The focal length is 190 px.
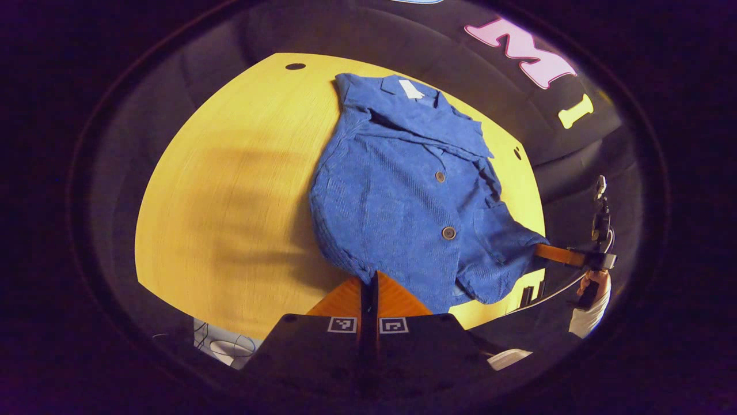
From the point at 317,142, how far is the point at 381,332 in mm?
289

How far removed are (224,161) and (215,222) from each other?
4.40 inches

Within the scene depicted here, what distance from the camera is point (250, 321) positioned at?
0.528 ft

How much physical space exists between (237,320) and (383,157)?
35.4cm

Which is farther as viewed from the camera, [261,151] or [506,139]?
[506,139]

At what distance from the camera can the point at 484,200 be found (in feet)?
1.072

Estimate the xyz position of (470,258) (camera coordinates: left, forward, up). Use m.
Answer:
(-0.170, 0.265, -0.088)

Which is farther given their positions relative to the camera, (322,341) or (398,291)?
(398,291)

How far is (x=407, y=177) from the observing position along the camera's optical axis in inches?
11.10

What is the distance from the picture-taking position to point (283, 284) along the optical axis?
0.632 ft

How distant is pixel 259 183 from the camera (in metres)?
0.223

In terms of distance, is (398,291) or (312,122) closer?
(398,291)

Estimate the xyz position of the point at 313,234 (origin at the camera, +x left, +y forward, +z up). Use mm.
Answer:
(70, 224, -32)

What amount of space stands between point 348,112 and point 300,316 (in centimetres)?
34.1

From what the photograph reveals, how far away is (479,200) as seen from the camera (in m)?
0.319

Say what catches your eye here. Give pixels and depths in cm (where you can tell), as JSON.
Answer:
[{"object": "yellow wooden table", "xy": [230, 190], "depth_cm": 20.7}, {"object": "blue corduroy garment", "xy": [397, 190]}]

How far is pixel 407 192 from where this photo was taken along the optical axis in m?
0.278

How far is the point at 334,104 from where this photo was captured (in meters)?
0.306
